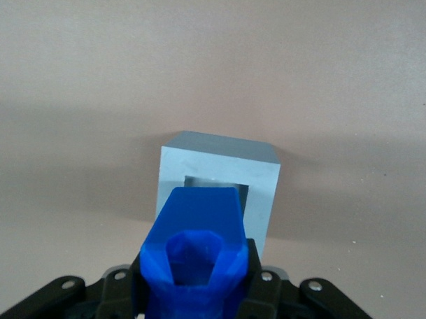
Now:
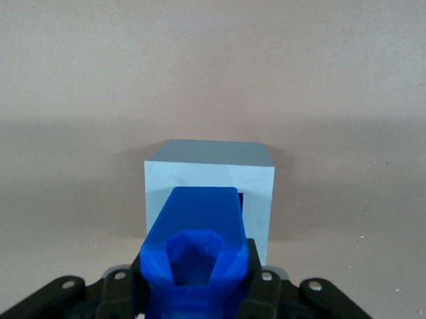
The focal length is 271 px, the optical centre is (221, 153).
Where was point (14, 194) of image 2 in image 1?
[31, 167]
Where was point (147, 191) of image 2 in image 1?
[161, 174]
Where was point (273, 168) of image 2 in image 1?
[279, 165]
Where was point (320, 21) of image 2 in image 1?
[336, 35]
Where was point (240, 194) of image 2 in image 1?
[246, 188]
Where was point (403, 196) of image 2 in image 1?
[396, 207]
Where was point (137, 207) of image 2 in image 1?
[145, 191]
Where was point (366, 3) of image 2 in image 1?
[381, 23]
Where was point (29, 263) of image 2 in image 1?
[36, 233]
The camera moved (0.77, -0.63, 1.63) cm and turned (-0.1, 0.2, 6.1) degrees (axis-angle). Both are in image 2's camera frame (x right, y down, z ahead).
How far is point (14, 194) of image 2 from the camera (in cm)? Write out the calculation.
Same point in image 1: (31, 167)
Lens distortion: small
With the camera's turn undone = (31, 167) rotated by (0.1, -0.2, -6.1) degrees = (32, 187)
Shift in x = 32 - 14 = 18 px
Pixels from centre = 32 - 221 = -189 px
Depth = (focal length * move right - pixels from centre * move ahead) / shift = (271 * 0.77 - (-189) * 1.63) / 18 = (208.67 - (-308.07)) / 18 = 516.74 / 18 = 28.7 cm
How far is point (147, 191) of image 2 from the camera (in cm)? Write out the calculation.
Same point in image 1: (161, 174)
Lens distortion: small
With the camera's turn undone = (161, 174) rotated by (0.1, -0.2, -6.1) degrees = (163, 180)
Shift in x = 163 - 147 = 16 px
Pixels from centre = 163 - 221 = -58 px
Depth = (focal length * move right - pixels from centre * move ahead) / shift = (271 * 0.77 - (-58) * 1.63) / 16 = (208.67 - (-94.54)) / 16 = 303.21 / 16 = 19.0 cm
